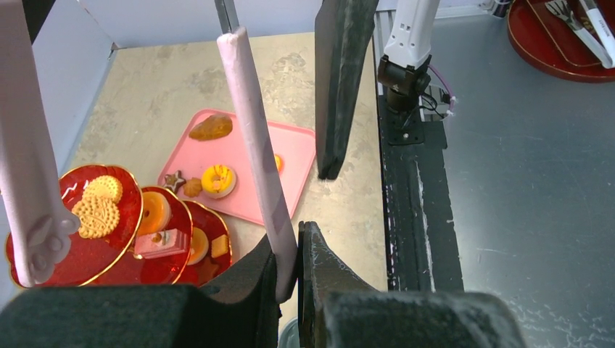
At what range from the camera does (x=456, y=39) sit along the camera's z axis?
717mm

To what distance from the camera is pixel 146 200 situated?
47.5 cm

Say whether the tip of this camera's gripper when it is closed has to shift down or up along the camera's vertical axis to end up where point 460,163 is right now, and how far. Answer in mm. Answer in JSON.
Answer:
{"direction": "up", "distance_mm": 50}

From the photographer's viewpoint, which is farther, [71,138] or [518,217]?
[71,138]

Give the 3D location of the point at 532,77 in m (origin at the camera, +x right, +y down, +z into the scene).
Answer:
(0.461, -0.208, 0.644)

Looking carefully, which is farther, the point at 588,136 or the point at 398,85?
the point at 588,136

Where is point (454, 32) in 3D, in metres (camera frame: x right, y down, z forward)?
(0.335, -0.340, 0.727)

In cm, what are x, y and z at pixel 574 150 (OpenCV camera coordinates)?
(48.3, -4.9, 56.6)

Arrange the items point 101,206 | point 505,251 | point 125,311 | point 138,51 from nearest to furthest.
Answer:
point 125,311, point 101,206, point 505,251, point 138,51

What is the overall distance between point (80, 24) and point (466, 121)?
963 millimetres

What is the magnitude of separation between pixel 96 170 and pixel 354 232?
1.328ft

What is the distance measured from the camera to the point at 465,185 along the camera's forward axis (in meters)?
0.565

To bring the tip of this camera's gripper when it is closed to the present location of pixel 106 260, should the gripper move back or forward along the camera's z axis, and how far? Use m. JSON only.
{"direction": "forward", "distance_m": 0.195}

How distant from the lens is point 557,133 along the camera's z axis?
0.585 meters

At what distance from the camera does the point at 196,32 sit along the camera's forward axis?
0.846m

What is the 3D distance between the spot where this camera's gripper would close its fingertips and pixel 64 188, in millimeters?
386

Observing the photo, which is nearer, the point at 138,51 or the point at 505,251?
the point at 505,251

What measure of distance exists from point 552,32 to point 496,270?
0.540 metres

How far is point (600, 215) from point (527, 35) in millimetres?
403

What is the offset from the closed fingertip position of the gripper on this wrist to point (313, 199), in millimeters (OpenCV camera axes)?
(11, 19, 450)

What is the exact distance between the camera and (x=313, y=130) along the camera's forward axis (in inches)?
25.85

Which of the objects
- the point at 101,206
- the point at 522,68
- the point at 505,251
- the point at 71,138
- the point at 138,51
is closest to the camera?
the point at 101,206

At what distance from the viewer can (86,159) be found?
2.337 ft

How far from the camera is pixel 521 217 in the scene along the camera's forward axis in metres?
0.528

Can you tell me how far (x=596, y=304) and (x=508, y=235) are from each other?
0.473 ft

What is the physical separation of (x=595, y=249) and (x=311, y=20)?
2.470 ft

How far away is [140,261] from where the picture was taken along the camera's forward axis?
0.461 m
